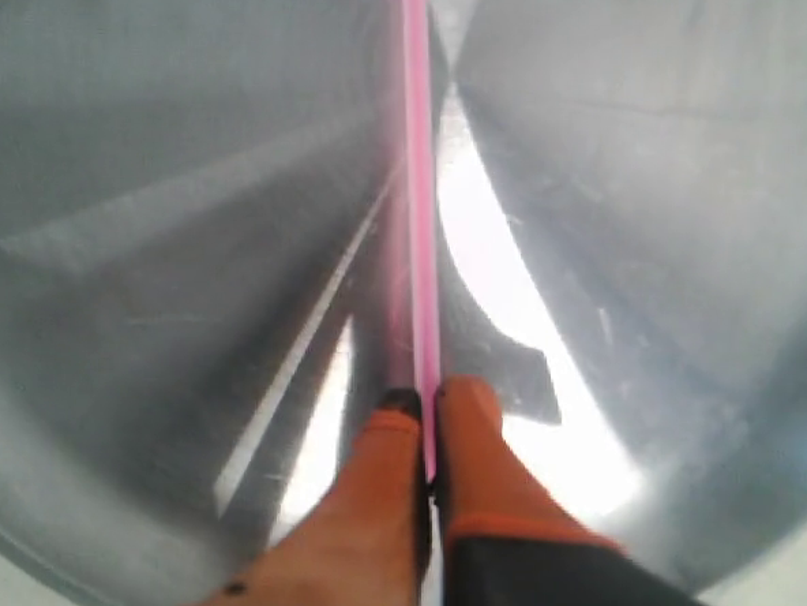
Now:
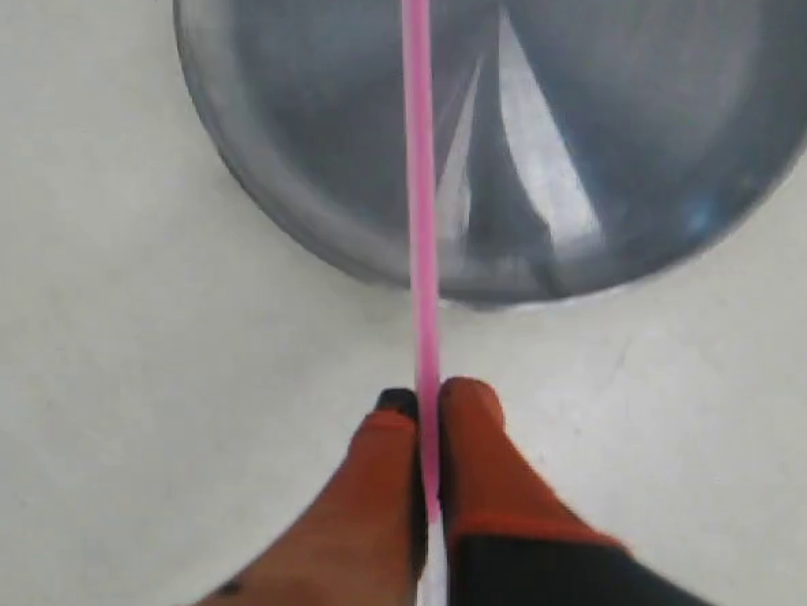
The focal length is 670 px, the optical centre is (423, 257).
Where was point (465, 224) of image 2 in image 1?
hidden
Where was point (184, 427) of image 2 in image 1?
out of view
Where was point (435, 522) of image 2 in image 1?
moved
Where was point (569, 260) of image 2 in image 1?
[624, 519]
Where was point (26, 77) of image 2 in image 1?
out of view
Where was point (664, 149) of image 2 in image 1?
[733, 310]
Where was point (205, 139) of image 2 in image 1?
out of view
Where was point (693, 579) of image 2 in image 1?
out of view
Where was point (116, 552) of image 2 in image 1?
out of view
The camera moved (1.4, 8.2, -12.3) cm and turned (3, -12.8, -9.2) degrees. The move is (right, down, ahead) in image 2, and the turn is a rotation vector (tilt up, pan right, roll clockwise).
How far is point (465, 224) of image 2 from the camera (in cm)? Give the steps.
In image 1: hidden, so can't triangulate
Depth by eye ≈ 27.7 cm
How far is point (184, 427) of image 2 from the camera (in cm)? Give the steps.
In image 1: out of view, so can't triangulate
Depth by eye ≈ 28.1 cm
